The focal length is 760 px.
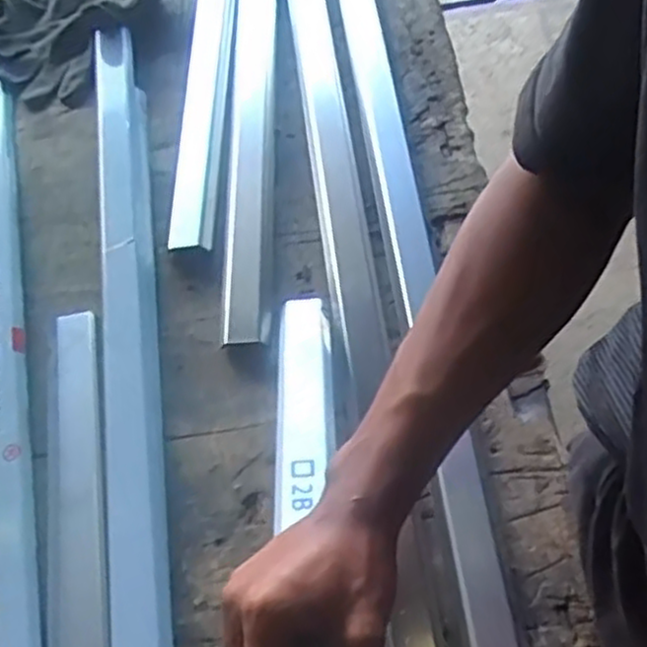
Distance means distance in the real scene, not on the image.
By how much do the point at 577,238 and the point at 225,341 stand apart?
1.041ft

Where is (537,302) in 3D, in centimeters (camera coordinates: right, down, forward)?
(12.1, -1.2, 43.4)

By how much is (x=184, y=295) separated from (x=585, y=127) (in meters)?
0.409

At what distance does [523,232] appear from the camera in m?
0.420

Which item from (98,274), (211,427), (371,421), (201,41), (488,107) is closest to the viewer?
(371,421)

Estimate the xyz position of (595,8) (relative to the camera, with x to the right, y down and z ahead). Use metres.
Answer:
(0.122, -0.141, 0.347)

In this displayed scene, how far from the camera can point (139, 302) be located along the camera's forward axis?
680 mm

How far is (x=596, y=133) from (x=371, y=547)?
0.809ft

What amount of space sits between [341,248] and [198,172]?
0.617 ft

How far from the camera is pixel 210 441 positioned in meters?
0.619

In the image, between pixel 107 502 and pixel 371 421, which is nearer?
pixel 371 421

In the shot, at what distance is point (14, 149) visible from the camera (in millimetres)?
797

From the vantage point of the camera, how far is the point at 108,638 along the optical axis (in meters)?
0.550

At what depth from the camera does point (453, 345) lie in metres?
0.423

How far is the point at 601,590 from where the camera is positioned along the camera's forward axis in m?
0.466

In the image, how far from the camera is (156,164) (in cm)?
77.8

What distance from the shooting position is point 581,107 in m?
0.385

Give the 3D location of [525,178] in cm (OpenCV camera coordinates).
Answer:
(10.9, -7.8, 41.3)

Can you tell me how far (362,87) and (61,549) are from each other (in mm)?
536

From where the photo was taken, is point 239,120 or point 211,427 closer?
point 211,427

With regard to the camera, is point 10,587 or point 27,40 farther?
point 27,40

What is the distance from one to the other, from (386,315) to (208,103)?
1.088 ft

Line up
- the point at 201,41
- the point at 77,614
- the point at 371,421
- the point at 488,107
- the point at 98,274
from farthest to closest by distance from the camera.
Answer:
the point at 488,107 → the point at 201,41 → the point at 98,274 → the point at 77,614 → the point at 371,421
